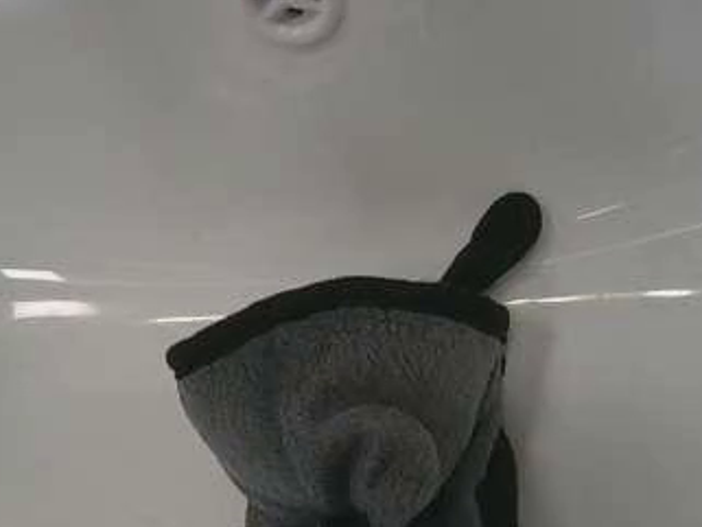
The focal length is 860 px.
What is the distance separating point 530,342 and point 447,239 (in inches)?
1.60

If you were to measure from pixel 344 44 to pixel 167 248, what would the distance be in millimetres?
103

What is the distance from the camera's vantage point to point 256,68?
0.807 ft

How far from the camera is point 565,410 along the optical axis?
0.232 meters

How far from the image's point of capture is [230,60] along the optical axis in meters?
0.246

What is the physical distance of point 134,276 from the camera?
0.304 m

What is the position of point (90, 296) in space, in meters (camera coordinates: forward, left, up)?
(0.310, 0.095, -0.012)

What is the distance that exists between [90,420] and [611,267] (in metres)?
0.182

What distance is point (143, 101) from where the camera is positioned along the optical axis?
0.265m

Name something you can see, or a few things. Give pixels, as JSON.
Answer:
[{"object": "towel", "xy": [340, 394]}]

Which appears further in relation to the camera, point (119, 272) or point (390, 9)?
point (119, 272)

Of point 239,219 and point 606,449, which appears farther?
point 239,219

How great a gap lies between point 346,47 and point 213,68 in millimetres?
42

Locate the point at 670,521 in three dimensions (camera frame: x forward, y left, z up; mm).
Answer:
(204, -78, -63)

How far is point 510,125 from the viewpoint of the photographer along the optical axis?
0.768 ft

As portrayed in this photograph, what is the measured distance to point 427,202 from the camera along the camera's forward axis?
0.848 ft

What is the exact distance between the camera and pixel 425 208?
260mm

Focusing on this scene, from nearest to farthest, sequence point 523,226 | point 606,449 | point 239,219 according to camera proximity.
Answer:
point 606,449
point 523,226
point 239,219
